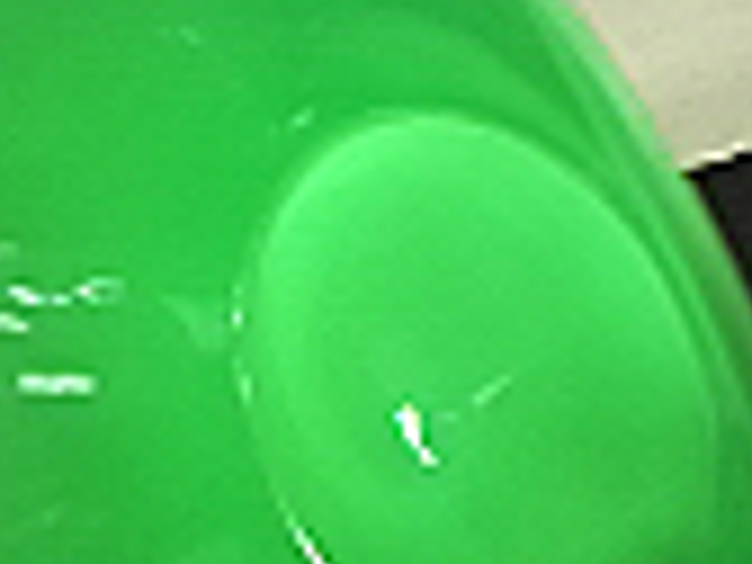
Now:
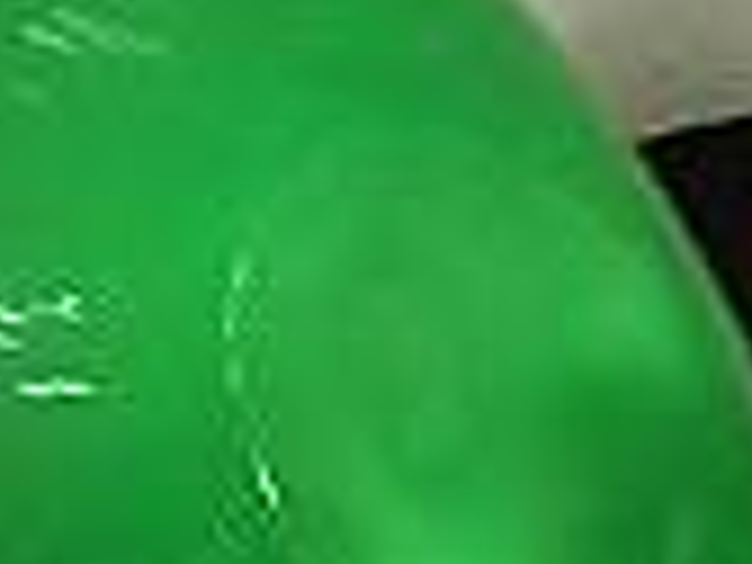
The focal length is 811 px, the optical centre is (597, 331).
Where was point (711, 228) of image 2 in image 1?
out of view
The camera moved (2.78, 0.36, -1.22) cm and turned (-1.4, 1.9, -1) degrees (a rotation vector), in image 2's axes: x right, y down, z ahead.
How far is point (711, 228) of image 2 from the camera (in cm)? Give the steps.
In image 1: out of view, so can't triangulate
Depth ≈ 45.0 cm
